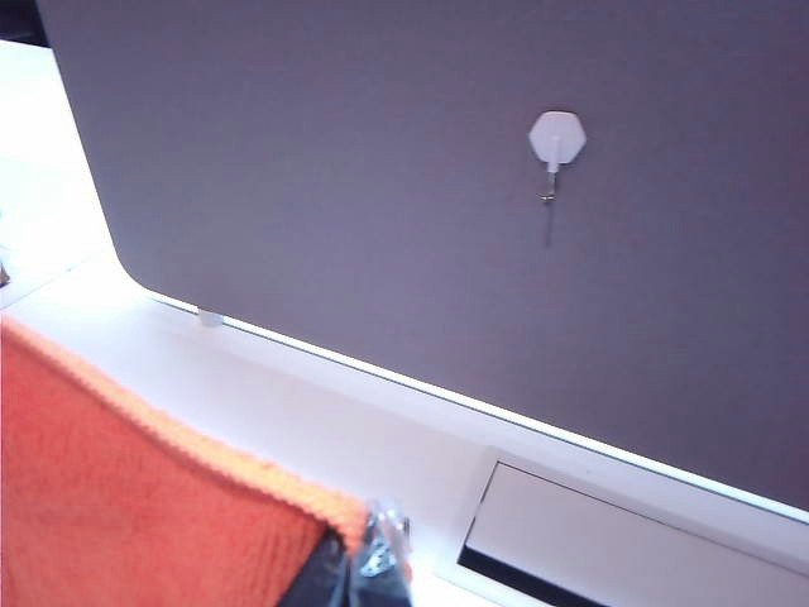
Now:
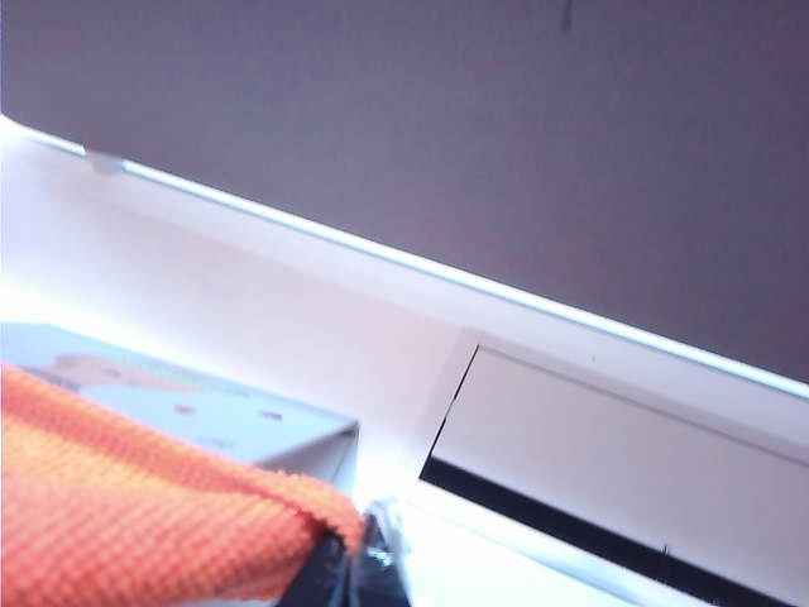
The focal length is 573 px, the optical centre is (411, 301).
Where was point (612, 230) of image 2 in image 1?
[592, 374]
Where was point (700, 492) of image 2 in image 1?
[674, 577]
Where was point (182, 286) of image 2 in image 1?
[271, 413]
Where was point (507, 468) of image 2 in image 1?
[524, 557]
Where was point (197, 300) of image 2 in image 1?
[283, 424]
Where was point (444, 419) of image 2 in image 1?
[474, 518]
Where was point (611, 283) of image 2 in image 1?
[596, 413]
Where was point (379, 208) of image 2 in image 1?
[423, 355]
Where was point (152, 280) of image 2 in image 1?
[249, 408]
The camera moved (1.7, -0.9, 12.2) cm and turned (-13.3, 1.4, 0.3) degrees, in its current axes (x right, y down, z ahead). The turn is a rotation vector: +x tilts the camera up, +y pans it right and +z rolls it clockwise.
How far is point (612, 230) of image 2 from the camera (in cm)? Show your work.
In image 1: (592, 374)
Lens distortion: small
Without the rotation = (592, 374) rotated by (13.3, -1.4, -0.3) degrees = (576, 239)
Parallax in x = 576 - 612 = -36 px
Pixels from centre = 576 - 411 = 165 px
Depth = (focal length * move right - pixels from centre * move ahead) / parallax = (573 * 1.7 - 165 * 12.2) / (-36) = (974.1 - 2013) / (-36) = -1038.9 / (-36) = 28.9 cm
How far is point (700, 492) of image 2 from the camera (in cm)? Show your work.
In image 1: (674, 577)
Lens distortion: small
Without the rotation = (674, 577) rotated by (13.3, -1.4, -0.3) degrees = (639, 424)
Parallax in y = 424 - 492 = -68 px
Pixels from centre = 424 - 301 = 123 px
Depth = (focal length * move down - pixels from centre * move ahead) / parallax = (573 * (-0.9) - 123 * 12.2) / (-68) = (-515.7 - 1500.6) / (-68) = -2016.3 / (-68) = 29.7 cm
